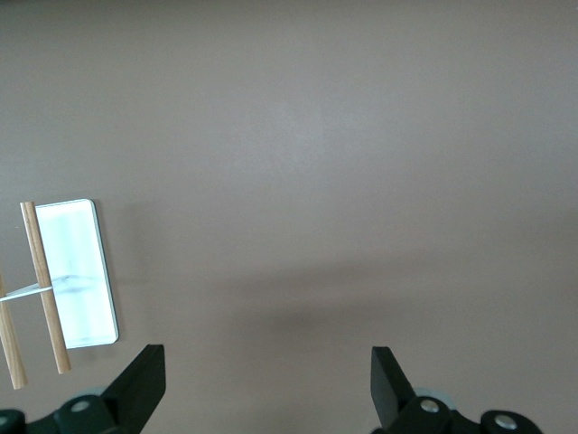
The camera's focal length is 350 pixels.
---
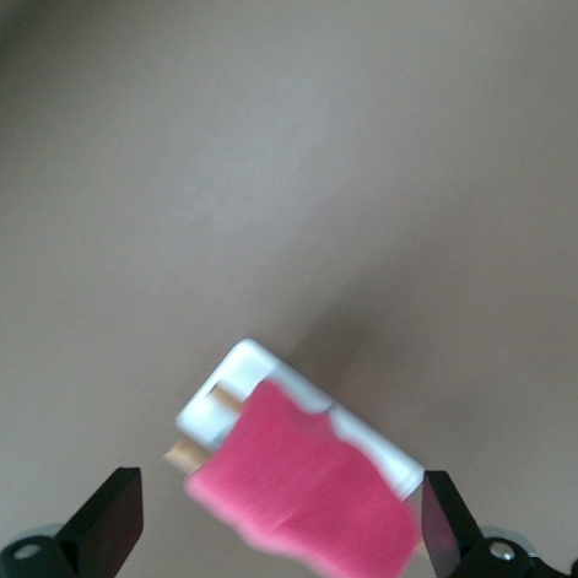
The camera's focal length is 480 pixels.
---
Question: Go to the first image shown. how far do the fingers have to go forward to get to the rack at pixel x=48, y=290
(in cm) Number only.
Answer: 29.7

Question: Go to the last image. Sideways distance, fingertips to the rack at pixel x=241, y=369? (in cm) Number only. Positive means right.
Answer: -6.2

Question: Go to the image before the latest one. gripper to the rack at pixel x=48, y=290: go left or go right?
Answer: left

